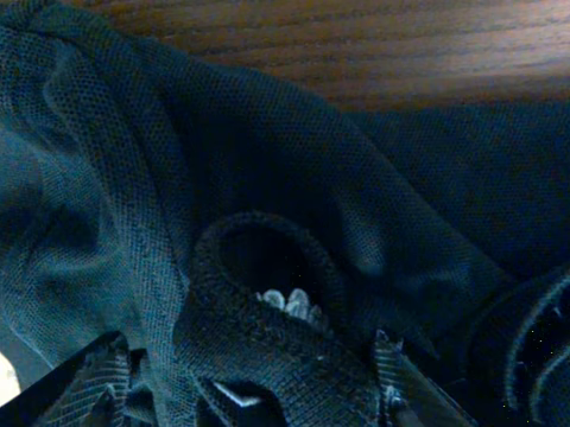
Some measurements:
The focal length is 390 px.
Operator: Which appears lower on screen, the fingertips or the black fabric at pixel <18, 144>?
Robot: In the picture, the fingertips appear lower than the black fabric at pixel <18, 144>.
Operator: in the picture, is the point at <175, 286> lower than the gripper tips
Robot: No.
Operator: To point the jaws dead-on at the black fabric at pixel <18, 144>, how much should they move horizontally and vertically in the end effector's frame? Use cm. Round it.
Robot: The gripper should go 6cm left and 4cm up.
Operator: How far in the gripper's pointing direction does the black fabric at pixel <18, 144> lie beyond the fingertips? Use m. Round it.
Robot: That'd be 0.03m.
